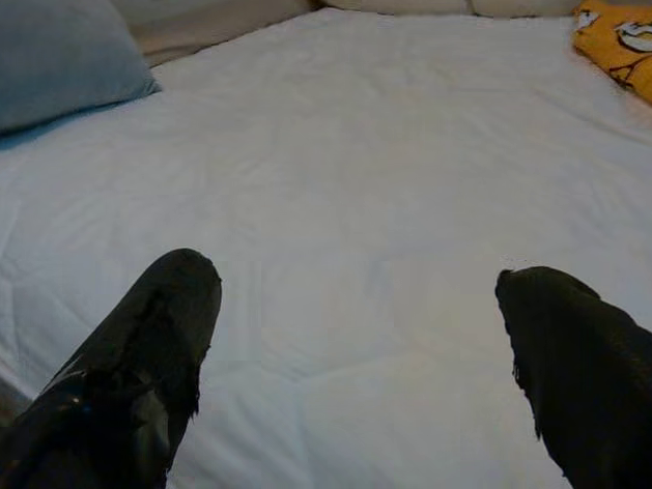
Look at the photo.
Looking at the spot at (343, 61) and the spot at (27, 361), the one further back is the spot at (343, 61).
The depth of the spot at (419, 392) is 29 centimeters.
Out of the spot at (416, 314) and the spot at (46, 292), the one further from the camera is the spot at (46, 292).
